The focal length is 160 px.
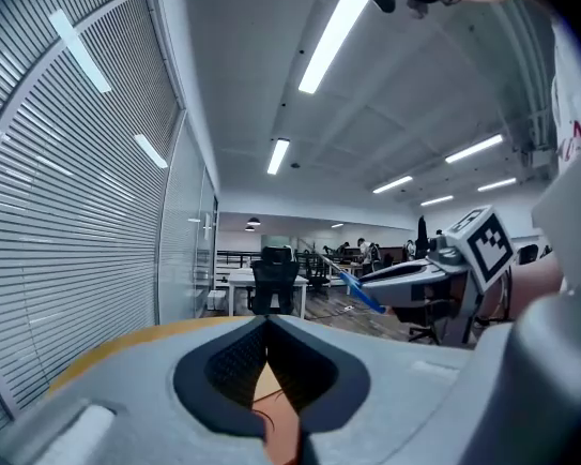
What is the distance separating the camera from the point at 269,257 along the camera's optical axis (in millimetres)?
1728

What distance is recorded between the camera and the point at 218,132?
2.953m

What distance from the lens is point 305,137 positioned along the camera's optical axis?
3519 mm

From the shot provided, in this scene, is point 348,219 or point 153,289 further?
point 348,219

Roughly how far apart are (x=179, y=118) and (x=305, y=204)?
412.0cm

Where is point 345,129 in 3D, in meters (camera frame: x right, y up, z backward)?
(1.248, 2.274, -3.200)

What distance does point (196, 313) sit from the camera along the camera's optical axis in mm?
1984

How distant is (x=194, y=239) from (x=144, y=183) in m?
1.354

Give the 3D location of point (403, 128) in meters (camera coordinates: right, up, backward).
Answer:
(2.557, 2.288, -2.899)

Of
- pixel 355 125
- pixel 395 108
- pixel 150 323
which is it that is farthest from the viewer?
pixel 355 125

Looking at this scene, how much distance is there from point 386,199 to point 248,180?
5.112 meters

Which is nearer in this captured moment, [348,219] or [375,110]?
[375,110]

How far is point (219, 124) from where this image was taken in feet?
8.998

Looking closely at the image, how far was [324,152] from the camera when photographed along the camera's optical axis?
407.3 centimetres

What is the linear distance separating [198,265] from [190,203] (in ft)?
3.391

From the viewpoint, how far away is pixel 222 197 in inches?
166.77

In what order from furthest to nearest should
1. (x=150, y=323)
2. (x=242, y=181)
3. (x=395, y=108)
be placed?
1. (x=242, y=181)
2. (x=395, y=108)
3. (x=150, y=323)

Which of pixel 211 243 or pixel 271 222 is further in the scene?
pixel 271 222

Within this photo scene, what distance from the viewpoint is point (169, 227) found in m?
1.161

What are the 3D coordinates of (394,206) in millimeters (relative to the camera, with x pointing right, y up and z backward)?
(4129, 1043, -5925)

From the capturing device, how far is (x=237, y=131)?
9.957 feet

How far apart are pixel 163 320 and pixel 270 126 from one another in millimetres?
3672

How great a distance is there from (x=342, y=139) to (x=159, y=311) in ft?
14.659
